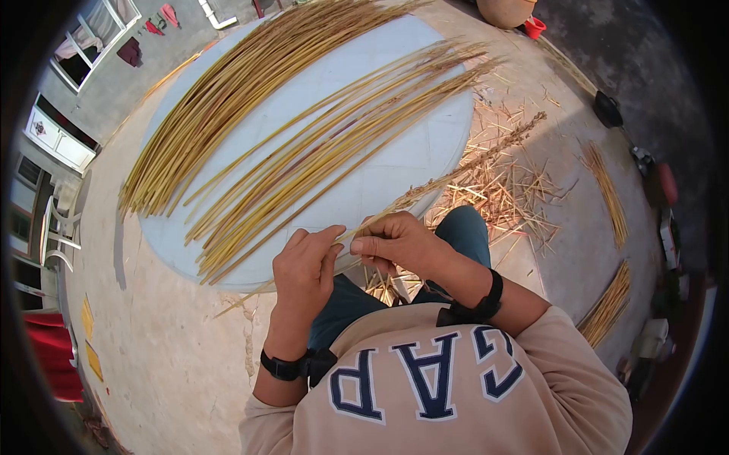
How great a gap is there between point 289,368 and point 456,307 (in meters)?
0.244

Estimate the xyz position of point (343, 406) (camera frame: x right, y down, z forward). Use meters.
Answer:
(-0.023, 0.186, 0.185)

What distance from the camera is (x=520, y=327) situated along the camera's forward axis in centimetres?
24.7

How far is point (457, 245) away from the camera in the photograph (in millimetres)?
516

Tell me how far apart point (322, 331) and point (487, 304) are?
0.333 metres

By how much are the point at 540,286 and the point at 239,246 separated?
49.30 inches

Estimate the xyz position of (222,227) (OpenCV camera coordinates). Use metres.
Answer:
(-0.228, 0.004, 0.321)

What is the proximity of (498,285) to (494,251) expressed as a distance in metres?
0.833

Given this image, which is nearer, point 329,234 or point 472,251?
point 329,234

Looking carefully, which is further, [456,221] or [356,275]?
[356,275]

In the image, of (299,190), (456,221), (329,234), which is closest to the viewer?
(329,234)

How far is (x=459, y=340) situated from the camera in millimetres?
226

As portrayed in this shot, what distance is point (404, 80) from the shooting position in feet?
1.233

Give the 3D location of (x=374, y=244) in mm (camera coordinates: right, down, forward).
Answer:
(9, 22, 255)

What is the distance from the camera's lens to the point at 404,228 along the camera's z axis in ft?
0.805

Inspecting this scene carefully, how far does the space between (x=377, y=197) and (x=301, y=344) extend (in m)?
0.223

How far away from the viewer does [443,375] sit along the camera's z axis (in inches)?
7.66

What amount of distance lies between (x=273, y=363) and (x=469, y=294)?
0.869 ft

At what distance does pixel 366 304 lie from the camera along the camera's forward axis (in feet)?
1.646

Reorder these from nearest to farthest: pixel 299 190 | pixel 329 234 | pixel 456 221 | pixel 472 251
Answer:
1. pixel 329 234
2. pixel 299 190
3. pixel 472 251
4. pixel 456 221

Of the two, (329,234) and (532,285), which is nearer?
(329,234)

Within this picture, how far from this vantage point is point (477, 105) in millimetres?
1219

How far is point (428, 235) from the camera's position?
0.801 ft
